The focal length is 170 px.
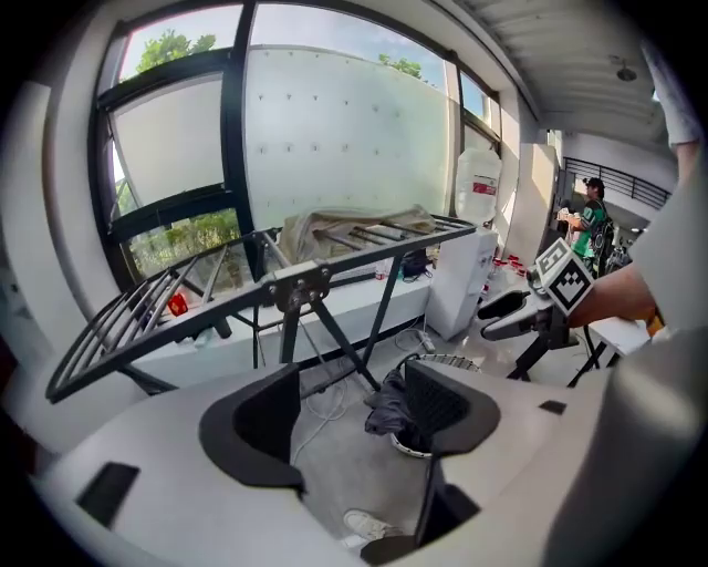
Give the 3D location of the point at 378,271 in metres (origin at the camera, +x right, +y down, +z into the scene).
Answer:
(0.187, -0.088, 1.198)

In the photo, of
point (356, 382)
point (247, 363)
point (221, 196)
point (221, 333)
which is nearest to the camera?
point (221, 196)

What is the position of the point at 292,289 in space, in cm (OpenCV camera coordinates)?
(-7.7, 0.7, 20.6)

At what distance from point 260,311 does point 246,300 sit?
88.3cm

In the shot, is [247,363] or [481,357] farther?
[481,357]

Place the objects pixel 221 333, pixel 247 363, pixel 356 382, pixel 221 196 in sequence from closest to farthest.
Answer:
pixel 221 196, pixel 221 333, pixel 247 363, pixel 356 382

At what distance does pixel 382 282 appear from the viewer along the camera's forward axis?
1.226 m

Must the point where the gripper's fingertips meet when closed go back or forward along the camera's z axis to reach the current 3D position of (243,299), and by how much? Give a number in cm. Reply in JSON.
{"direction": "forward", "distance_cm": 6.6}

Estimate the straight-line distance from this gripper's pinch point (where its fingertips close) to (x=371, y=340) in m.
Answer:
0.351

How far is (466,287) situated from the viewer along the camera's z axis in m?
0.947

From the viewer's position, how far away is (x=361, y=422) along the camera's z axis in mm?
733

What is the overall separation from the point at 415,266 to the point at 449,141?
1200 mm

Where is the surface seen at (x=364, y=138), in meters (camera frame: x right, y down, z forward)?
(0.073, -0.922, 0.869)

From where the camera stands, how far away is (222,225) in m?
0.785

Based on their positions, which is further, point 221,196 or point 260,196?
point 260,196

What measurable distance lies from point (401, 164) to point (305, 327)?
127.3 centimetres

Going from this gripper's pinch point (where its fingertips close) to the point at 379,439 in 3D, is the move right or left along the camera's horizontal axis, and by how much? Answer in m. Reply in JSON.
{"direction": "right", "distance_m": 0.126}

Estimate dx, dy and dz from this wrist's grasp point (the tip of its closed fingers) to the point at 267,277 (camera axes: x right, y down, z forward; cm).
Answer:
(-11.5, -6.2, 8.5)

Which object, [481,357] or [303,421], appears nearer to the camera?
[303,421]

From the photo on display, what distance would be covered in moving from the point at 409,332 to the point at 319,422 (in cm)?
90.4

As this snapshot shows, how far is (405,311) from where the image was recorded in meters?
1.204

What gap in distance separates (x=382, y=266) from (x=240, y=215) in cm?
93.4

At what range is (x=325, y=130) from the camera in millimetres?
762

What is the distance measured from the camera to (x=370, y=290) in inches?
44.74

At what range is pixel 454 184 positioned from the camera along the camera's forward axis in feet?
4.140

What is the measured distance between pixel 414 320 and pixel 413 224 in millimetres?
1010

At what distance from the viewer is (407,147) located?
3.304 ft
